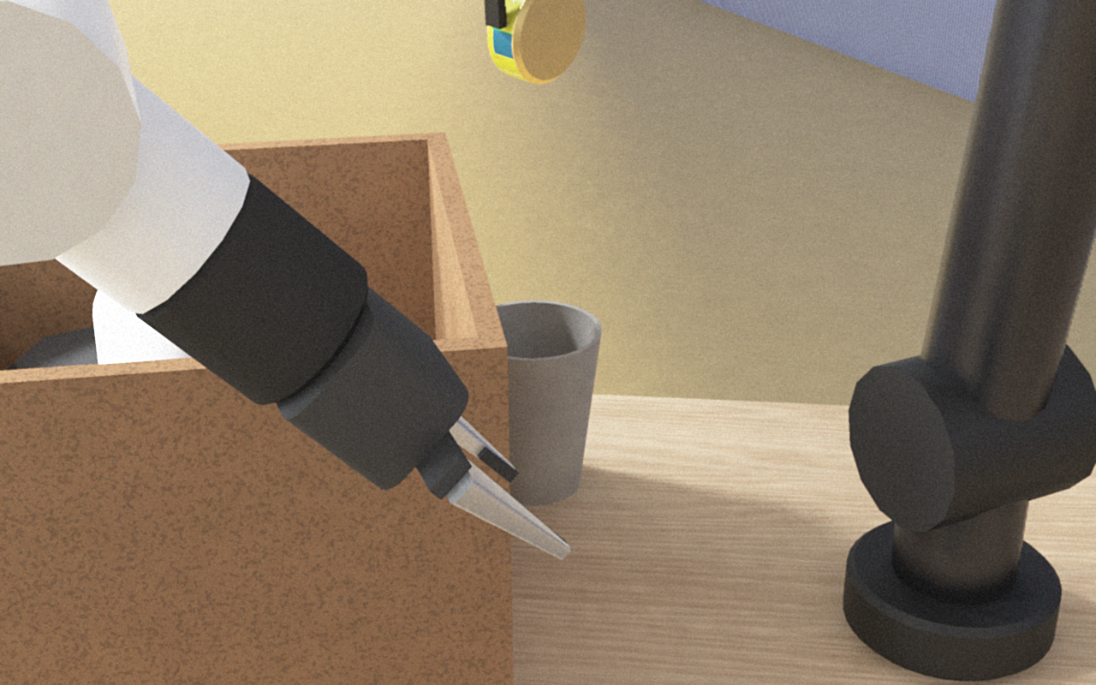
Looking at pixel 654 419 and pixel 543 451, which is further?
pixel 654 419

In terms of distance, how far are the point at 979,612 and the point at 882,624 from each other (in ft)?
0.17

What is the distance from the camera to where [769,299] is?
284.0 centimetres

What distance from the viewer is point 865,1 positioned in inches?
165.07

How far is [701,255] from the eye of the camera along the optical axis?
9.928ft

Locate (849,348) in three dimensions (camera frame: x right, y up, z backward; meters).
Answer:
(0.526, -0.011, -2.654)

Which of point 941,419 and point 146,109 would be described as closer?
point 146,109

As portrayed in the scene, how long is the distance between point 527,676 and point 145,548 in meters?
0.23

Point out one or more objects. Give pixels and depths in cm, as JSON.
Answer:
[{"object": "cup", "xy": [548, 396], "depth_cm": 92.0}]

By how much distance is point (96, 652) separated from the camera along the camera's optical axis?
0.71 m

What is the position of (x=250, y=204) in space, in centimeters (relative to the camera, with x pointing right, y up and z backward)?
(-9.1, 4.2, -46.6)

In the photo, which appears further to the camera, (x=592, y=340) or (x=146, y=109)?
(x=592, y=340)

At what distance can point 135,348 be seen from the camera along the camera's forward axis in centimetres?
72.6

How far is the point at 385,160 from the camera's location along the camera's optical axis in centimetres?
93.0

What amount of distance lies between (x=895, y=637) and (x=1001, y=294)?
0.664 ft

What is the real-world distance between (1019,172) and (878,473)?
0.622 ft

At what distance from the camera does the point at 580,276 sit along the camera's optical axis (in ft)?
9.64

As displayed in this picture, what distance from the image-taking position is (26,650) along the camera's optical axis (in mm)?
706
